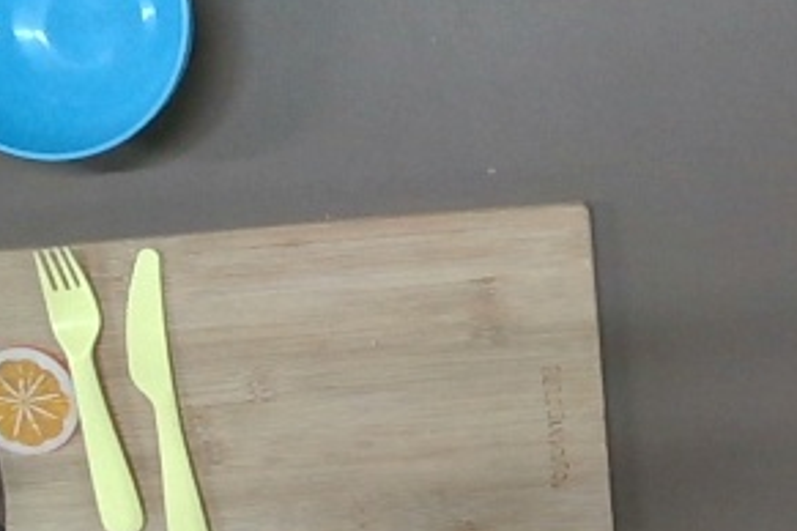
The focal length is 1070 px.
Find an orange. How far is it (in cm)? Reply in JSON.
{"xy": [20, 395], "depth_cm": 55.5}
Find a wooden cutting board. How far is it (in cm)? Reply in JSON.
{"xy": [390, 376], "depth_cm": 56.1}
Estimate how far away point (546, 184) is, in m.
0.56
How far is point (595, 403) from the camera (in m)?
0.57
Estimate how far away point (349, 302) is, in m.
0.55
